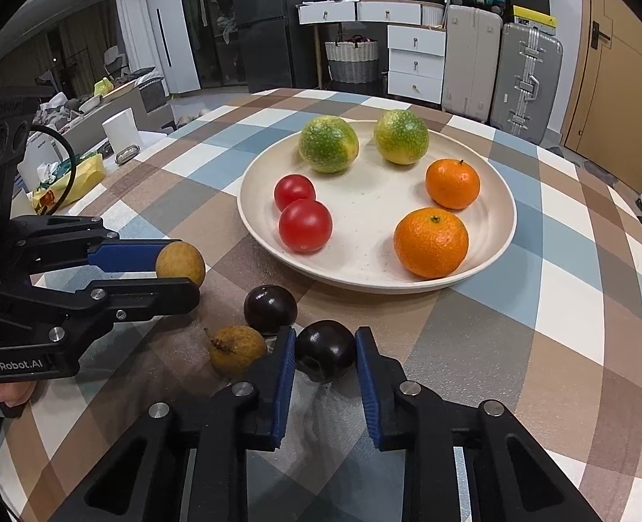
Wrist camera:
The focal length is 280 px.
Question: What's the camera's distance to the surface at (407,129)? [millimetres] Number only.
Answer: 201

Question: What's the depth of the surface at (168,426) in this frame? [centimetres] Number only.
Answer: 5.7

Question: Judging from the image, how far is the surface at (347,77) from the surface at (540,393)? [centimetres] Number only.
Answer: 206.6

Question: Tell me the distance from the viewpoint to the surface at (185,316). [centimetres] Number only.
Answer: 15.3

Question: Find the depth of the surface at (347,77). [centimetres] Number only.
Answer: 165.1

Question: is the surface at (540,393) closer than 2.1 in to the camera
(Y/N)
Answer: N

